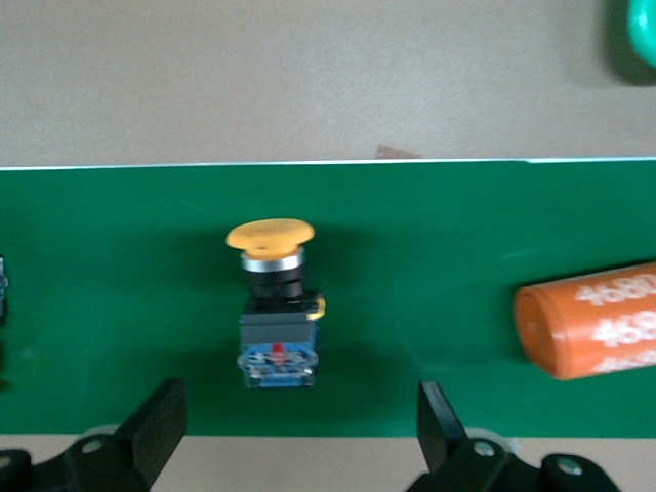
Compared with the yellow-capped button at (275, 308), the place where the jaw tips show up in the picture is lower.
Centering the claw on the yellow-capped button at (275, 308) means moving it 14 millimeters to the left and 31 millimeters up.
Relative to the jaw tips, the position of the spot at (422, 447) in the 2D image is lower.
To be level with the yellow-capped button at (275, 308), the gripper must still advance 19 millimeters.
